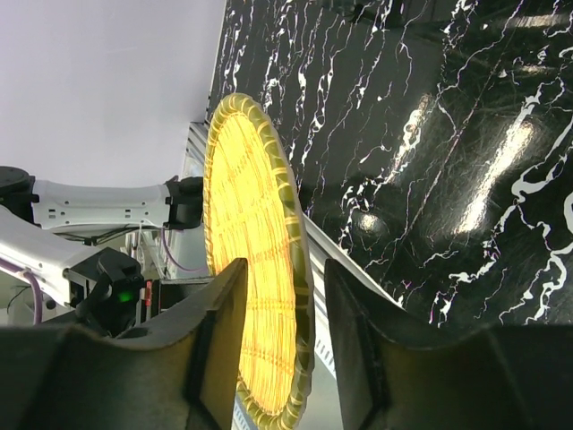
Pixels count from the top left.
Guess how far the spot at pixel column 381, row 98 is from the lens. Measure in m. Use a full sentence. In this image, the depth of the spot at pixel column 381, row 98 is roughly 0.410 m.
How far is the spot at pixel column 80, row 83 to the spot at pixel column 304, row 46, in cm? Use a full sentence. As the crow flies, the spot at pixel column 80, row 83 to the spot at pixel column 304, row 46 is 50.7 cm.
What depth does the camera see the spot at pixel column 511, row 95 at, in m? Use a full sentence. Measured from the camera, the spot at pixel column 511, row 95 is 0.298 m away.
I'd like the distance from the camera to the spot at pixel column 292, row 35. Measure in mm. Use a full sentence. The camera sees the spot at pixel column 292, row 35 at a depth of 538 mm.
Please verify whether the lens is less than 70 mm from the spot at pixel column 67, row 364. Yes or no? Yes
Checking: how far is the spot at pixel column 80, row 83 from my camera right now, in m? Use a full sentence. Seen from the camera, the spot at pixel column 80, row 83 lies at a depth of 0.725 m.
